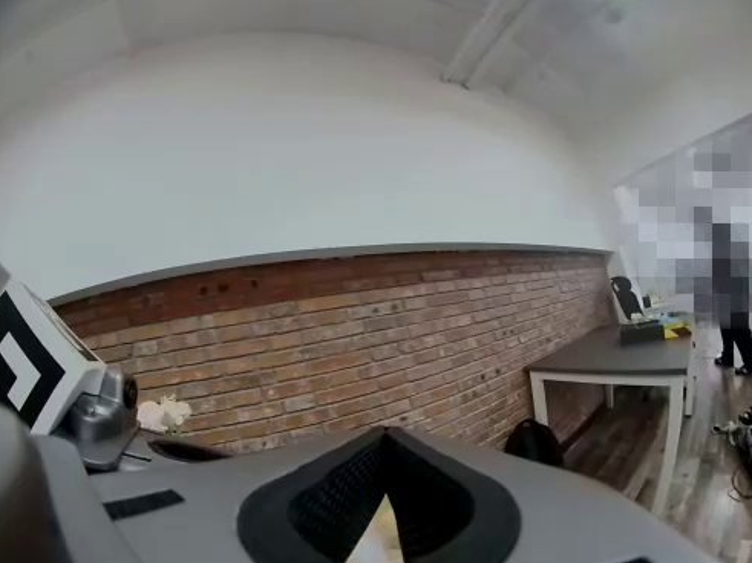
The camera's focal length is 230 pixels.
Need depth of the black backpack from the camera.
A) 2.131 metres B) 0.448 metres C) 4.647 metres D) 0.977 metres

D) 0.977 metres

